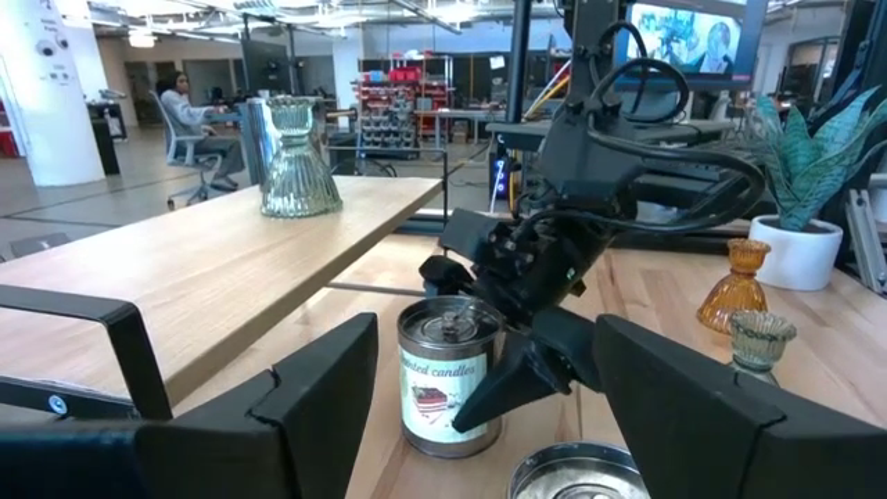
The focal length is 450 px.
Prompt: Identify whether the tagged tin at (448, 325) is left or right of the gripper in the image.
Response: Left

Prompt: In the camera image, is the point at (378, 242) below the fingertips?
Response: No

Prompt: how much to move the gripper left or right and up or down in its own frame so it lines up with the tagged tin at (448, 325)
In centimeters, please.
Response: Left: 1.0 cm / down: 9.1 cm

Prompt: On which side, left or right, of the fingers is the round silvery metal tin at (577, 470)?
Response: Right

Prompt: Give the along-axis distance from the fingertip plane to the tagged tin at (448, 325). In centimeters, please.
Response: About 16.9 cm

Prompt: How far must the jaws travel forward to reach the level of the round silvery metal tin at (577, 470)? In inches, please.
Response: About 3.4 in

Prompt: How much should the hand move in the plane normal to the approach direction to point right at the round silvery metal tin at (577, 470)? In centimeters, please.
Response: Right: 5.8 cm / down: 13.2 cm

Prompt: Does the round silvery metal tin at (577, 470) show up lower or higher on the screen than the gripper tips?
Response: Lower

